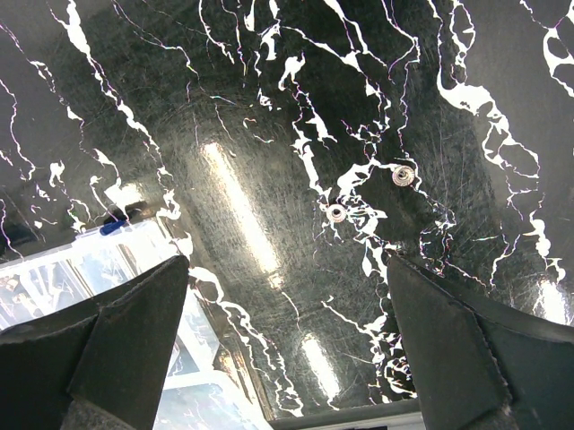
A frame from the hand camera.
[request] Which object has the greater depth, the spot at pixel <72, 272> or the spot at pixel <283, 55>?
[reply] The spot at pixel <72, 272>, I'd say.
[request] Could you estimate how much farther the spot at pixel <385, 382> is from the camera than the spot at pixel <102, 162>? [millimeters]
[reply] About 50 mm.
[request] Quick check: how far is the spot at pixel <146, 35> from the spot at pixel <102, 162>? [millimeters]
[reply] I'd say 94 mm.
[request] Which is closer to where the photo was taken from, the spot at pixel <146, 35> or the spot at pixel <65, 348>?
[reply] The spot at pixel <65, 348> is in front.
[request] Distance of the spot at pixel <72, 272> relative to the spot at pixel <283, 55>? [millimeters]
[reply] roughly 247 mm
[request] What is the distance between the camera and the spot at pixel <350, 193>? [millimeters]
[reply] It's 235 mm away.
